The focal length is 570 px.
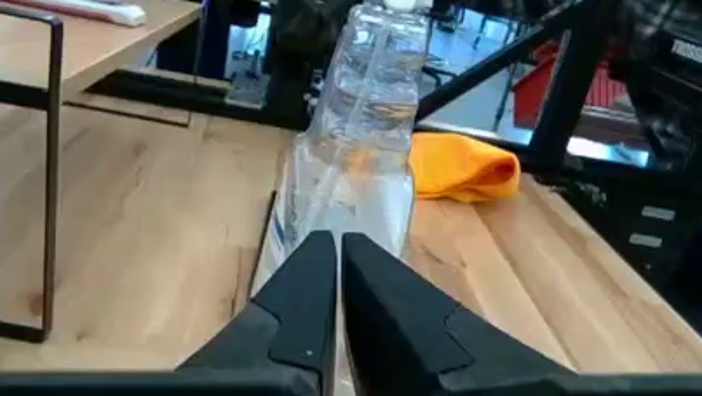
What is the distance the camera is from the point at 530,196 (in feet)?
2.309

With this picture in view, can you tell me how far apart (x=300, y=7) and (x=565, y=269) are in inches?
13.46

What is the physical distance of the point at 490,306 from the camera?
17.91 inches

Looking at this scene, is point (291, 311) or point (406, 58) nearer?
point (291, 311)

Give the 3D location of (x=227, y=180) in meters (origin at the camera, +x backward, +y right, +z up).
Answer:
(-0.562, -0.126, 0.018)

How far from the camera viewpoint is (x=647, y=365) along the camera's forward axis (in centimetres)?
43.1

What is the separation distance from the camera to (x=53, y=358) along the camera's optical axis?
0.302 meters

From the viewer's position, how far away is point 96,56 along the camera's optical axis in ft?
1.109

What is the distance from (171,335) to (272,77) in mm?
460

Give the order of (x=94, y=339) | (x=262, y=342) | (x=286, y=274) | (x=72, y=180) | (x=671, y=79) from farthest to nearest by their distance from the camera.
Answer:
(x=671, y=79) → (x=72, y=180) → (x=94, y=339) → (x=286, y=274) → (x=262, y=342)

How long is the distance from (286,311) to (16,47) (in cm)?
32.3

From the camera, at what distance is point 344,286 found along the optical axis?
94 mm

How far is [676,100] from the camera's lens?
0.814 m

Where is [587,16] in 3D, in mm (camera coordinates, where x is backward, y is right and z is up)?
(-738, 300, 232)

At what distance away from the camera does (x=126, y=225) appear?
44.2 cm

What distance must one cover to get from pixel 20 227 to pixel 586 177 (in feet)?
2.326

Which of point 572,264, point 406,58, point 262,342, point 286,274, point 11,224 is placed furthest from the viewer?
point 572,264

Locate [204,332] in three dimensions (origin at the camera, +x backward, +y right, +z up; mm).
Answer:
(-353, -93, -84)

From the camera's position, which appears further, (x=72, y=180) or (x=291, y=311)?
(x=72, y=180)

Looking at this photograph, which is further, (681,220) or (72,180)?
(681,220)

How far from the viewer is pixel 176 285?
38.8cm

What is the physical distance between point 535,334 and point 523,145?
0.429 metres
